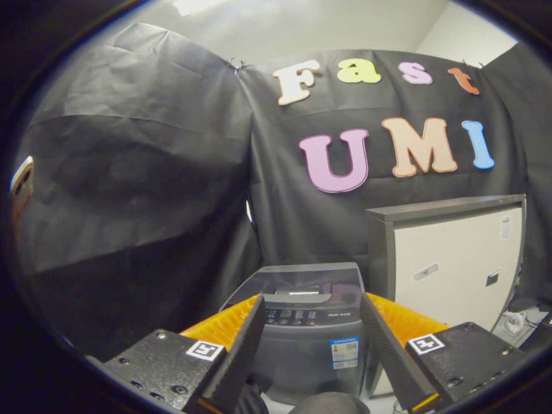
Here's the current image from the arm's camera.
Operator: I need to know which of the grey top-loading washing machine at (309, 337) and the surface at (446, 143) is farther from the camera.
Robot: the surface at (446, 143)
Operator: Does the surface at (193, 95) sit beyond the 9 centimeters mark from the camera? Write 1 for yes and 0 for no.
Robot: 1
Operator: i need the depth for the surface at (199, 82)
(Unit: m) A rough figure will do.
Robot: 0.22 meters
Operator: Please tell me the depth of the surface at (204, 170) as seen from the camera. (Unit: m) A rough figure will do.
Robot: 0.22 meters
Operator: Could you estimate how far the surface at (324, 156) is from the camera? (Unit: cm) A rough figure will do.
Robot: 26 centimeters
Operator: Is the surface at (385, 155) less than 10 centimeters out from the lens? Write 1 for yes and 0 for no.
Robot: 0
